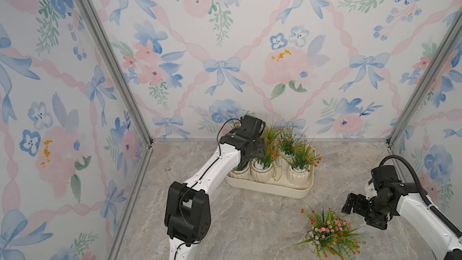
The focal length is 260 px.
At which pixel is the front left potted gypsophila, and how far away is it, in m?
(304, 154), 0.983 m
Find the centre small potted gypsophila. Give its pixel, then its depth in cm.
(287, 140), 103.6 cm
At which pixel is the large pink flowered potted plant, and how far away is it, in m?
(332, 235), 0.763 m
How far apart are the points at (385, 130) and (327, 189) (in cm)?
46.4
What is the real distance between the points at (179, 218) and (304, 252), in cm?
50.0
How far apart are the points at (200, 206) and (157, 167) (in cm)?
66.9
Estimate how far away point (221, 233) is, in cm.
93.6
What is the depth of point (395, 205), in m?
0.616
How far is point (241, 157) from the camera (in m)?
0.707
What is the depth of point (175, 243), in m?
0.600
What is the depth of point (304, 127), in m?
1.223
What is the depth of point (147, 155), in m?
1.240
